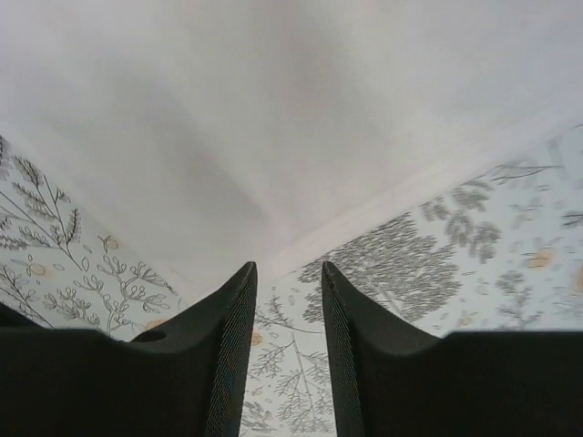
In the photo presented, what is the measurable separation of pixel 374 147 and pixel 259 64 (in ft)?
0.225

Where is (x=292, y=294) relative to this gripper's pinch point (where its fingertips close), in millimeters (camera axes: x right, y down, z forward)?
(2, 29, 89)

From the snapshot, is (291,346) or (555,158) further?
(291,346)

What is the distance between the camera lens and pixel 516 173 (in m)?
0.190

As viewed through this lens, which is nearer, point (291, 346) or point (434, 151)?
point (434, 151)

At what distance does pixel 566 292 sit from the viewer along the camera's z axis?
24.5 cm

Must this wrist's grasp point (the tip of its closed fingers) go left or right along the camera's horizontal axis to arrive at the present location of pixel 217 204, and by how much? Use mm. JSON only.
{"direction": "left", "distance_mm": 39}

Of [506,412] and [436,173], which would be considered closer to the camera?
[506,412]

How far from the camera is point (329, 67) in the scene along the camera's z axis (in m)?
0.157

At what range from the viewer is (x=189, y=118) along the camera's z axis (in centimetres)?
16.8

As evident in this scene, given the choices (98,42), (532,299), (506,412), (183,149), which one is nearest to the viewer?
(506,412)

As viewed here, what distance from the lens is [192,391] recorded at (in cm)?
5.6

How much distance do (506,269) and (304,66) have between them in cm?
18.1

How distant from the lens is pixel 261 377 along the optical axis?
0.961ft

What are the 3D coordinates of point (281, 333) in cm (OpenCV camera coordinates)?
(-0.7, 8.1, 26.1)

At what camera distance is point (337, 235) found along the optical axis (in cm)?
21.1

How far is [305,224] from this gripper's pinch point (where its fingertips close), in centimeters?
6.0

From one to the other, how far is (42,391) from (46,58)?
0.556ft

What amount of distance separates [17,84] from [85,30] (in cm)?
4.2

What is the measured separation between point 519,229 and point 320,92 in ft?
0.484

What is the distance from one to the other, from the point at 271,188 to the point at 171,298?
10.8cm

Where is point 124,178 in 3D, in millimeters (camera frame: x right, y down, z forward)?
(-87, -23, 185)

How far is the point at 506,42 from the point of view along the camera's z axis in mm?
153

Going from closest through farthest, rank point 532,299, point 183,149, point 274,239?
point 183,149, point 274,239, point 532,299

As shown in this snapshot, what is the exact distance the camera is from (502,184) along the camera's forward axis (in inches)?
7.63

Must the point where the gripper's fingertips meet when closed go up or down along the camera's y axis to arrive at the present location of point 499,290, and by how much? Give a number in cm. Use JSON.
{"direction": "down", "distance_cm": 2.7}

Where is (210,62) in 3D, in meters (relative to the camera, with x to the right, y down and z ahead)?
(-0.035, -0.069, 0.154)
